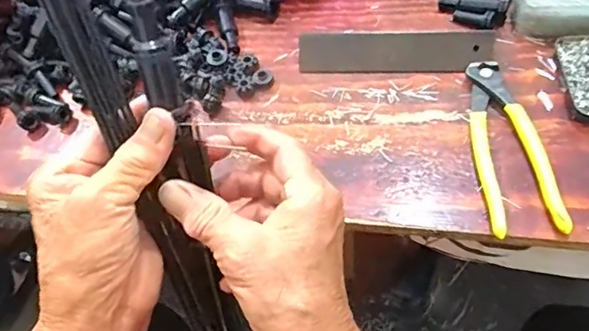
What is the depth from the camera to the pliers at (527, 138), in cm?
41.2
